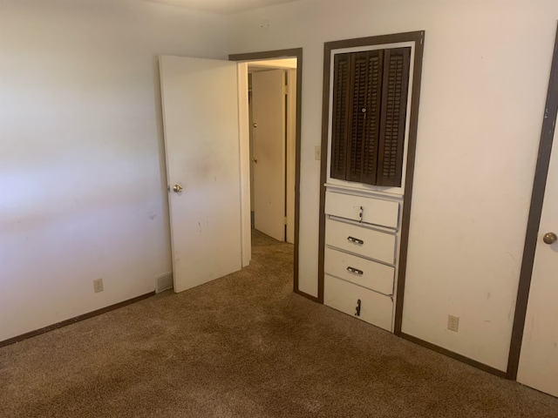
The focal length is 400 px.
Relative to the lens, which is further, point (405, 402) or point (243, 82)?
point (243, 82)

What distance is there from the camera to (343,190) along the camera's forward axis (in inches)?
116

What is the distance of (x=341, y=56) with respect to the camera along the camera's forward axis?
9.04 feet

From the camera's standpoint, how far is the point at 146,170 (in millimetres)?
3225

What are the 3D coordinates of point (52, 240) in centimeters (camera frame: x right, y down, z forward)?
(-160, 22, 282)

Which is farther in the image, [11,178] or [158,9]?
[158,9]

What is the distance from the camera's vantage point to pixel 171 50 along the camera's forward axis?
127 inches

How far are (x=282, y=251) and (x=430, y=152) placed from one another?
90.9 inches

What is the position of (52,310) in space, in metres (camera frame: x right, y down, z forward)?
(-1.64, 0.74, 2.90)

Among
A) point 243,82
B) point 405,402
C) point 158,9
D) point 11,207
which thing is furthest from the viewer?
point 243,82

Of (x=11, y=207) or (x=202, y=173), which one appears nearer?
(x=11, y=207)

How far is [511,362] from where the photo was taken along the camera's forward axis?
7.72 ft

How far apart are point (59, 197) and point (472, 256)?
275cm

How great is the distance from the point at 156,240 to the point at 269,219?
1.74 metres

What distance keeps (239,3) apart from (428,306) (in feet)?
8.49

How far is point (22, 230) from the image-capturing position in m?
2.67

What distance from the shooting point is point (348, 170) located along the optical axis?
2.85m

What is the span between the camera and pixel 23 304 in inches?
109

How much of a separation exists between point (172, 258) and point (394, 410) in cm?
214

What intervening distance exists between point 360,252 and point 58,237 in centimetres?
218

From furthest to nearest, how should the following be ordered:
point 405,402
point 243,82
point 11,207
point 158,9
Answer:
point 243,82 > point 158,9 > point 11,207 > point 405,402

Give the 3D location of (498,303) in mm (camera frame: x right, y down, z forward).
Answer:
(1293, 558, 2355)

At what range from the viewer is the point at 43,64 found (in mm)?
2586
